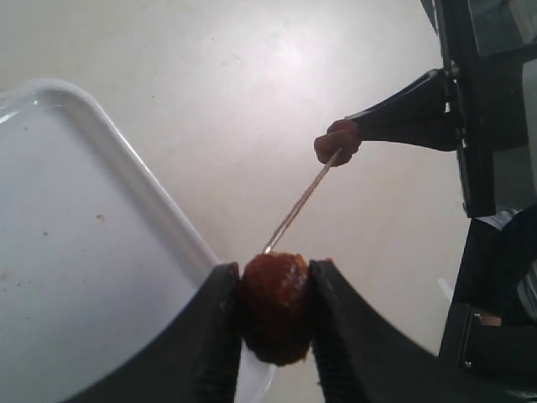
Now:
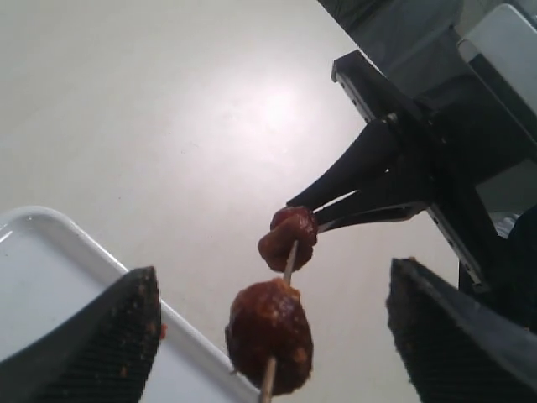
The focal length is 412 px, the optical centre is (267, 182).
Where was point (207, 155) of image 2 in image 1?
[249, 74]
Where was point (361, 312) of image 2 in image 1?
[368, 271]
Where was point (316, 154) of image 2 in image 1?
[354, 101]
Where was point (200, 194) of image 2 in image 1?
[236, 114]
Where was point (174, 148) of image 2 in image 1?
[216, 56]
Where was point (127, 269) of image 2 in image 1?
[153, 174]
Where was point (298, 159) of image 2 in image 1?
[336, 102]
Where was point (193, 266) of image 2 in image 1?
[218, 188]
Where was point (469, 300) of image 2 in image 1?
on the gripper
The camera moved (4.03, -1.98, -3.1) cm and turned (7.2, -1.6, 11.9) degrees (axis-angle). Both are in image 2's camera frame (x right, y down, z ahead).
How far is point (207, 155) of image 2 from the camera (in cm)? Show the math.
Same point in image 1: (249, 74)
Lens distortion: small
With the camera's turn undone = (249, 74) rotated by (-7.2, 1.6, -11.9) degrees = (245, 132)
Disparity in x = 245 − 207 = 38 px
Pixels from centre = 245 − 267 = -22 px
Depth = (focal length × move right − pixels from centre × move ahead) / disparity = (412 × 4.03 − (-22) × (-3.1)) / 38 = (1660.36 − 68.2) / 38 = 1592.16 / 38 = 41.9 cm
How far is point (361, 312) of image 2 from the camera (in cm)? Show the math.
Same point in image 1: (368, 271)
Lens distortion: small
With the camera's turn undone = (368, 271) rotated by (-7.2, 1.6, -11.9) degrees = (406, 302)
Disparity in x = 406 − 361 = 45 px
Pixels from centre = 406 − 267 = 139 px
Depth = (focal length × move right − pixels from centre × move ahead) / disparity = (412 × 4.03 − 139 × (-3.1)) / 45 = (1660.36 − (-430.9)) / 45 = 2091.26 / 45 = 46.5 cm
